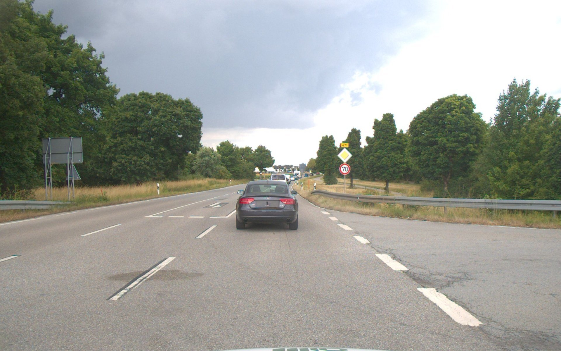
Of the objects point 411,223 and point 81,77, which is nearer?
point 411,223

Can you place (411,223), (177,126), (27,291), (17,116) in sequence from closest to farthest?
1. (27,291)
2. (411,223)
3. (17,116)
4. (177,126)

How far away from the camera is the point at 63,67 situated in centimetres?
3034

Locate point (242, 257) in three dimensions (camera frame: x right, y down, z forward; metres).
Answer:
(-0.81, 1.54, 8.99)

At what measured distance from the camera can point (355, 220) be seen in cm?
1671

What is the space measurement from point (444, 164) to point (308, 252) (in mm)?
37676

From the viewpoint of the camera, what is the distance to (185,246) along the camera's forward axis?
33.6 ft

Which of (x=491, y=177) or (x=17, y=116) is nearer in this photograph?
(x=17, y=116)

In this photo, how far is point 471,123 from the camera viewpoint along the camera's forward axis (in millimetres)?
43624

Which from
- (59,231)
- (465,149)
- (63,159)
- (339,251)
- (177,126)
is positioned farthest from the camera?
(177,126)

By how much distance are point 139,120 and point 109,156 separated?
15.8 ft

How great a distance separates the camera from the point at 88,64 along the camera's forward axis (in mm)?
30729

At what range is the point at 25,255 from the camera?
8.88 m

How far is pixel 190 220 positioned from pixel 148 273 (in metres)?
9.41

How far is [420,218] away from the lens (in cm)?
1745

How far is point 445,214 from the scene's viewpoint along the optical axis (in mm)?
17097

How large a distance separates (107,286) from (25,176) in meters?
22.5

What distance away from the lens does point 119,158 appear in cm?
4881

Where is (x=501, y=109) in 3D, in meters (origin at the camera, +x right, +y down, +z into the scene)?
(16.93, -4.67, 36.86)

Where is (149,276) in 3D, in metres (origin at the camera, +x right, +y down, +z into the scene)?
(-2.05, 1.49, 7.14)

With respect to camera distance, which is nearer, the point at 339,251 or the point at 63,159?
the point at 339,251

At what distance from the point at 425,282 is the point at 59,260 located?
250 inches

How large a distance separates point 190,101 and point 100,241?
44264mm
